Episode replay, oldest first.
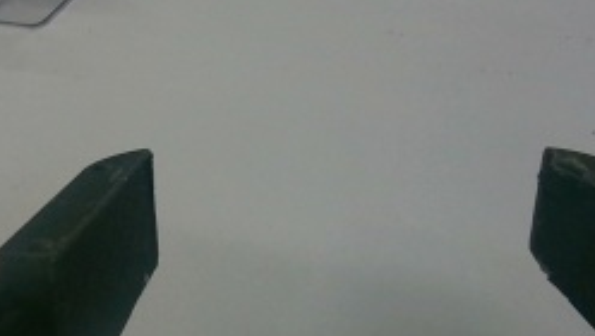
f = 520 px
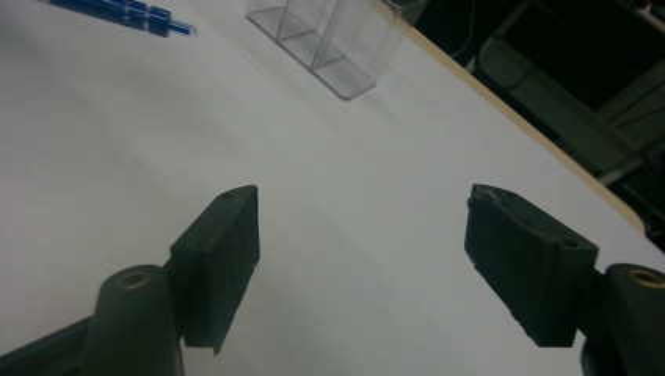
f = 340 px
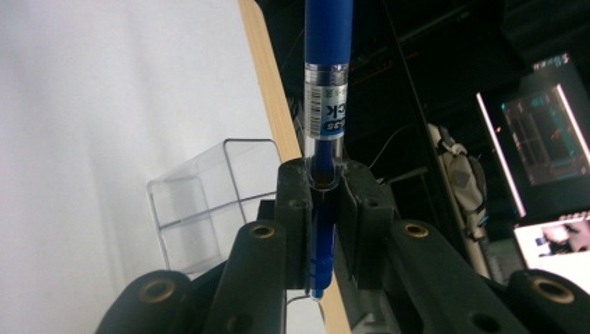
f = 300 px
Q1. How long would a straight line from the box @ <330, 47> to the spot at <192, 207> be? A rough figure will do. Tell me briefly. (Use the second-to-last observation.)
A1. Best guess: 177 mm.

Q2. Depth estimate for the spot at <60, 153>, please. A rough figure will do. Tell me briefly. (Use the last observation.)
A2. Close to 210 mm.

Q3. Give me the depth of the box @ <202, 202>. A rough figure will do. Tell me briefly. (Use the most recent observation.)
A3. Around 220 mm.

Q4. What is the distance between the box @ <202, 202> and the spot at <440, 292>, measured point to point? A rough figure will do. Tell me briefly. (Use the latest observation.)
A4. Roughly 191 mm in a straight line.

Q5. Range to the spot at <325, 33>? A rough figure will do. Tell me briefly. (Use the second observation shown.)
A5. Approximately 267 mm.

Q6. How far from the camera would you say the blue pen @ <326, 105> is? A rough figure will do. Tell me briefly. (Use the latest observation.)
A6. Around 84 mm.

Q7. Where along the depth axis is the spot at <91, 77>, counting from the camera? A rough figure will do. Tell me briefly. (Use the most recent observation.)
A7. 244 mm or so.

